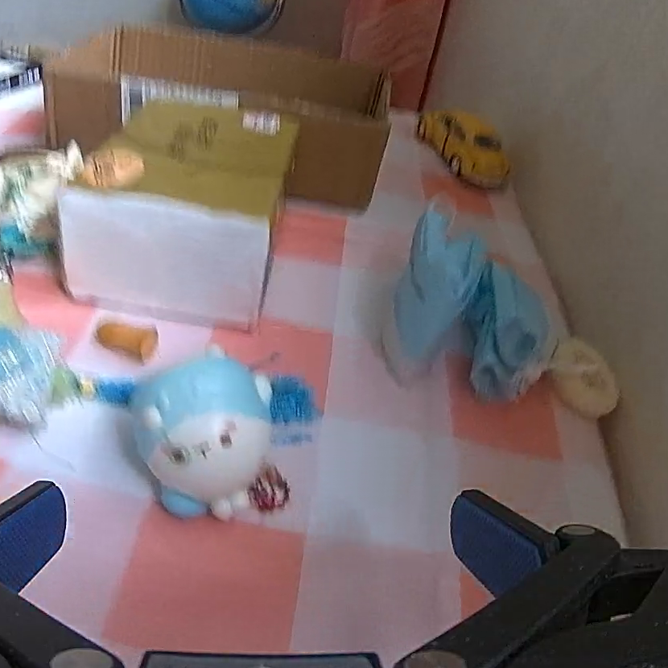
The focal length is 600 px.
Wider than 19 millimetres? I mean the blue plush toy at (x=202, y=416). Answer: yes
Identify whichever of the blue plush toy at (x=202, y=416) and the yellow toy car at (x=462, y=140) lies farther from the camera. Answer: The yellow toy car, by depth.
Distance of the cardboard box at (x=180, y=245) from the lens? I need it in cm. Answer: The cardboard box at (x=180, y=245) sits about 25.0 centimetres away.
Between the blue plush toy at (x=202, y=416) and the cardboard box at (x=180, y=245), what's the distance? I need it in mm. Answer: Approximately 96 millimetres.
